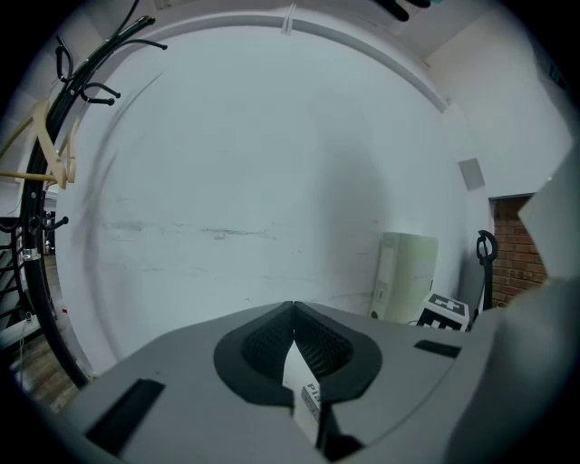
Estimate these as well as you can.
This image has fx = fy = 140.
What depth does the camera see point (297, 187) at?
About 29.7 centimeters.
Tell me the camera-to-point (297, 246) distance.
About 29.9 centimeters.
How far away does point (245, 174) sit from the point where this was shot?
About 27.5 centimeters.
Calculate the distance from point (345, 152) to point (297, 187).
About 17.3 centimeters.
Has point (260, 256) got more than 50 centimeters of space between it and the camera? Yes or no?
No.
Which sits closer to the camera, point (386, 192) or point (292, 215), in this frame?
Point (292, 215).
